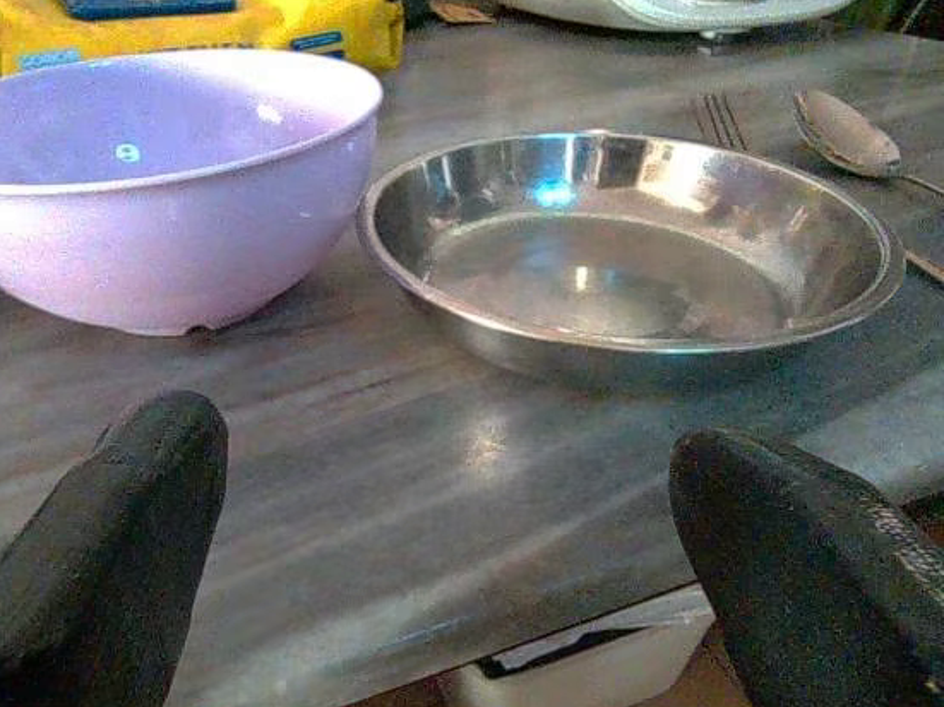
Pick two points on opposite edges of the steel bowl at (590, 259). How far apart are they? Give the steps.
Physical span ≈ 14.7 cm
Edges: (376, 259), (903, 259)
Span in the image = 903 − 376 = 527 px
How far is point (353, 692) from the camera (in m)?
0.134
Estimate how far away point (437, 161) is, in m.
0.249
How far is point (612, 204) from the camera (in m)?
0.263
